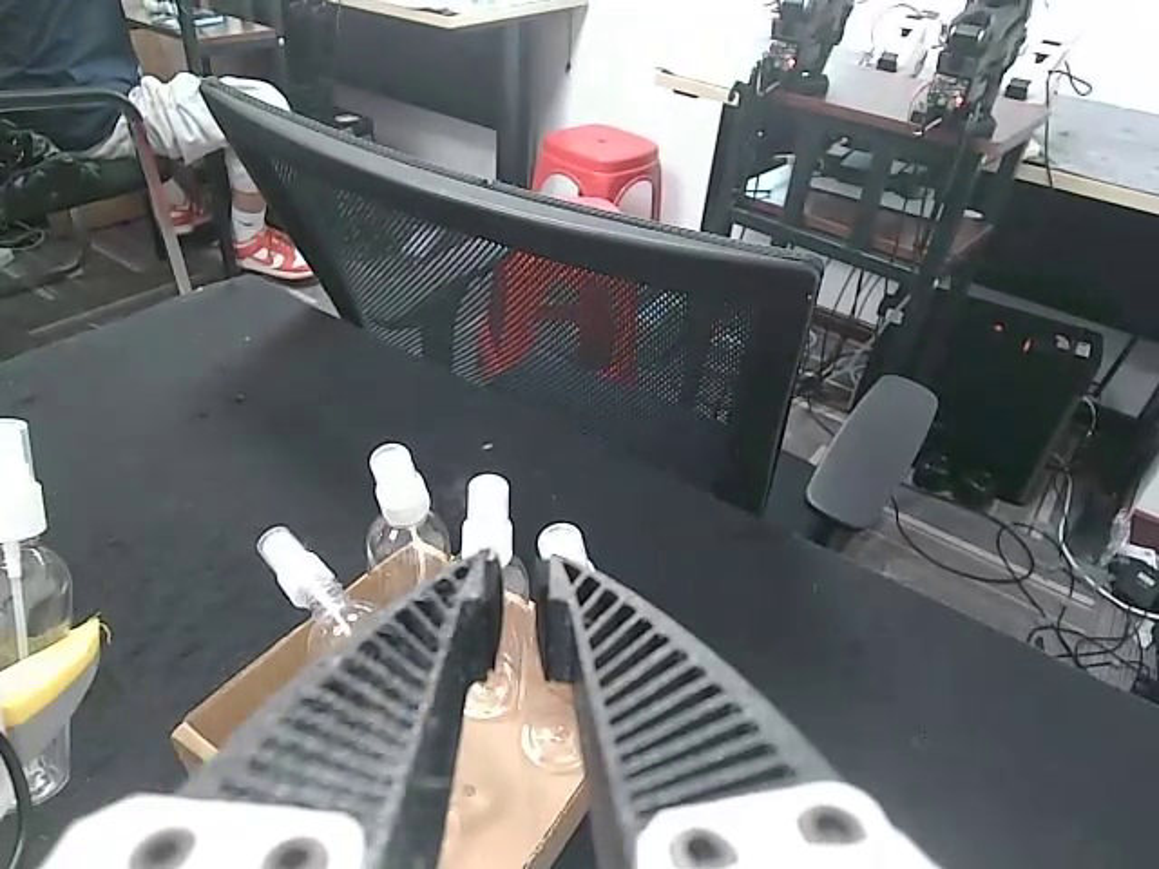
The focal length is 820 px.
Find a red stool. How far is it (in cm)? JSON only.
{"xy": [605, 162], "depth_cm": 179.3}
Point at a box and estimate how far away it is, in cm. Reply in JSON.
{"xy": [529, 810], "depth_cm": 36.7}
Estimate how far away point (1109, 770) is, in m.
0.401
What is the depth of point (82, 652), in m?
0.306
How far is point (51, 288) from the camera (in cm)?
188.6
